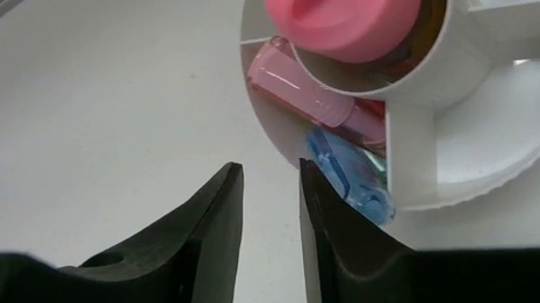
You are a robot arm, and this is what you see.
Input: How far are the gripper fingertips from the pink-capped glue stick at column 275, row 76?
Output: Around 66 millimetres to the pink-capped glue stick at column 275, row 76.
